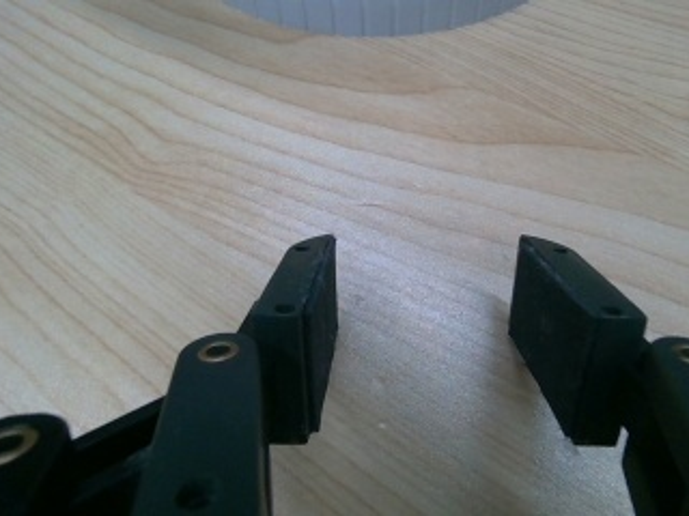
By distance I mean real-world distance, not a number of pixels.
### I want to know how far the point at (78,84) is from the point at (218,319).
10.2 cm.

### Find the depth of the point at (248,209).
13.0 cm.

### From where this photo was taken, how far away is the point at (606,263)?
11.2 cm.

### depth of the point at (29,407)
10.8 cm.

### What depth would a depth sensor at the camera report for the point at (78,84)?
16.1 cm.

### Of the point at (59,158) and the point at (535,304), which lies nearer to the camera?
The point at (535,304).

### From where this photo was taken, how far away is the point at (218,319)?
11.4 cm.

